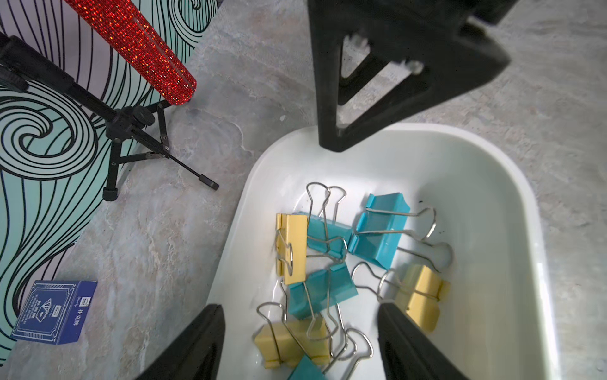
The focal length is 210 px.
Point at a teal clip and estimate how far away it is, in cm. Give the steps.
Pixel: (340, 284)
Edge pixels: (288, 305), (350, 276)
Size in the image = √((350 − 288)² + (305 − 276)²) = 68 px
Actual size ≈ 5.3 cm
Depth = focal length × actual size / size in the image = 210 × 5.3 / 68 = 16.4 cm
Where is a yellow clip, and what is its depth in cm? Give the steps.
Pixel: (291, 224)
Edge pixels: (276, 248), (306, 249)
Size in the image = √((306 − 276)² + (249 − 248)²) = 30 px
Actual size ≈ 2.5 cm
Depth = focal length × actual size / size in the image = 210 × 2.5 / 30 = 17.5 cm
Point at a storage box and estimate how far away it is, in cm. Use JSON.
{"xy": [58, 304], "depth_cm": 24.4}
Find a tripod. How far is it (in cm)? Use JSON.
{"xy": [131, 116], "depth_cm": 24.6}
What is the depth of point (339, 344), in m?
0.16
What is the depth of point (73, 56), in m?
0.30
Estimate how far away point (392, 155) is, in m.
0.15
